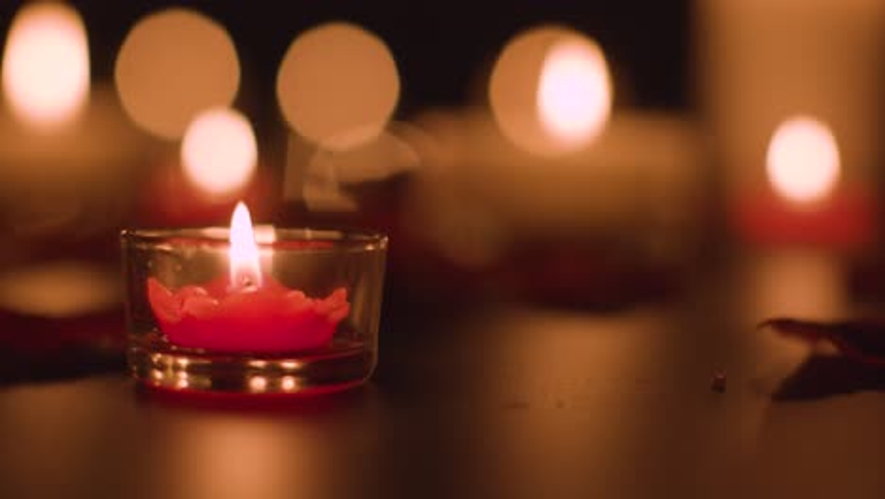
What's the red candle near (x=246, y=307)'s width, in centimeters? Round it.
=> About 4 centimeters.
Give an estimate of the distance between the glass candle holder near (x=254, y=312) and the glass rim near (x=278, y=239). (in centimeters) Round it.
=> About 6 centimeters.
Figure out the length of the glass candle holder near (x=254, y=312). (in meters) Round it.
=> About 0.05 meters.
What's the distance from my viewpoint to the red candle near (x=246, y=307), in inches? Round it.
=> About 18 inches.
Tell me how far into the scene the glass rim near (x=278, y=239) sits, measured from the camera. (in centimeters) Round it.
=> About 51 centimeters.
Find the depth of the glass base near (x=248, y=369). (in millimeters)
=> About 456 millimeters.
